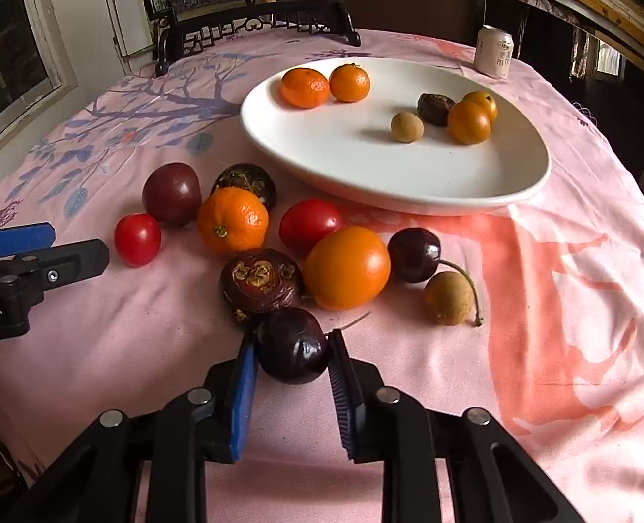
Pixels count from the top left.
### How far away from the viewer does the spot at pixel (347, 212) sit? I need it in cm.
18.4 centimeters

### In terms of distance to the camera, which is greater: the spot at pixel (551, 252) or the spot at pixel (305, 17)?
the spot at pixel (305, 17)

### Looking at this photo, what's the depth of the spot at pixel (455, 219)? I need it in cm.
17.9 centimeters

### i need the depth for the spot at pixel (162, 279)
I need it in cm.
15.5 centimeters

